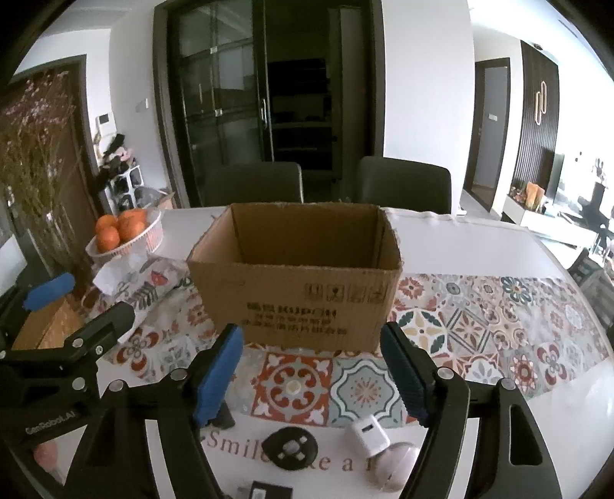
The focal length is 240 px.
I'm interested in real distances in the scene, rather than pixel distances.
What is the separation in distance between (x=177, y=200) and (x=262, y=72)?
1.175m

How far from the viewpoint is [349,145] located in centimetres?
148.9

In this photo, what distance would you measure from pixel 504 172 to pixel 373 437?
10.052 ft

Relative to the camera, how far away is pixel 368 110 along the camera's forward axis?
1.299 metres

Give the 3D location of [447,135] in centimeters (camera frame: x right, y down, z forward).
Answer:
(85.5, -80.2, 113.5)

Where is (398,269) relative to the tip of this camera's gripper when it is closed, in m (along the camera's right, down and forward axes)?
(0.083, -0.032, 0.085)

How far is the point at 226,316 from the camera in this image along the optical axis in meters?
0.288

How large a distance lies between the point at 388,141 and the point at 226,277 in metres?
1.364

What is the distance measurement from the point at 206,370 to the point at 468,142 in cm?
170.6

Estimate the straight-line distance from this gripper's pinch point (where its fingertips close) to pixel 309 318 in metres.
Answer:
0.140

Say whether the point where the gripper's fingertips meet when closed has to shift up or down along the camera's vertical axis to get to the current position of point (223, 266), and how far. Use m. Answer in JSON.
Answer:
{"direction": "up", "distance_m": 0.034}

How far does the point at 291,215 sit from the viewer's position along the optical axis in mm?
344

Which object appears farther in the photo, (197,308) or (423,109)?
(423,109)

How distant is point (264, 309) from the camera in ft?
0.869

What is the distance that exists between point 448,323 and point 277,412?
29.2 centimetres

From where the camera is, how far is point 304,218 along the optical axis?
0.345 metres

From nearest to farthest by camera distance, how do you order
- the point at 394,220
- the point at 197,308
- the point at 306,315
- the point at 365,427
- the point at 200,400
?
the point at 200,400
the point at 365,427
the point at 306,315
the point at 197,308
the point at 394,220

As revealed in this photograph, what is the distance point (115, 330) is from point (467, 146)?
5.705 ft

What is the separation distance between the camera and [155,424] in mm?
210

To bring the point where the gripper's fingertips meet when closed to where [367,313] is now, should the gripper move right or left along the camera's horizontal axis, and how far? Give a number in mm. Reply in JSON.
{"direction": "right", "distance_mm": 60}

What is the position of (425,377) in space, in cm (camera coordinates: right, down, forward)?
(4.1, 4.0, 7.0)

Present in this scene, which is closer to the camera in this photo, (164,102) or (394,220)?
(394,220)

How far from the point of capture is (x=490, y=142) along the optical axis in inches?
89.93

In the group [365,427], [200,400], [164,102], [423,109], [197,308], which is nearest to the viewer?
[200,400]

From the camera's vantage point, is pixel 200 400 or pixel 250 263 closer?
pixel 200 400

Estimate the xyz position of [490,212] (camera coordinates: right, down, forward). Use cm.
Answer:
(228.5, -65.4, 232.2)

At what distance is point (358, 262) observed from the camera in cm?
38.1
